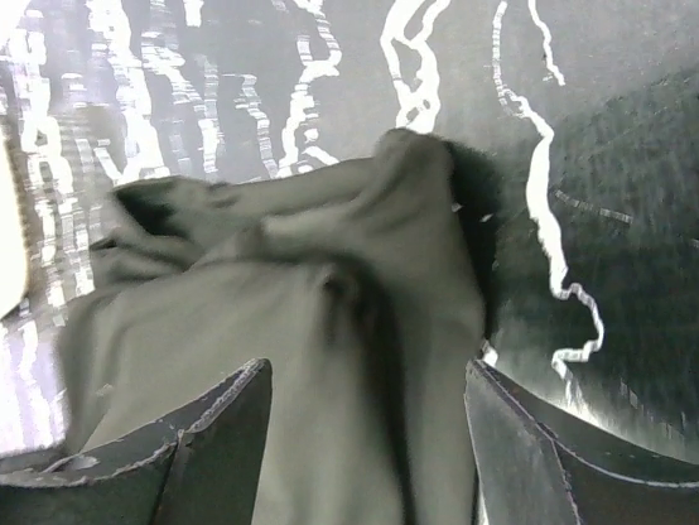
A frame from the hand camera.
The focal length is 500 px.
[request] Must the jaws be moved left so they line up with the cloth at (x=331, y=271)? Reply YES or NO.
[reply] YES
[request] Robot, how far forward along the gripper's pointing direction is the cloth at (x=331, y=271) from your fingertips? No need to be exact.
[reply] Roughly 5 cm
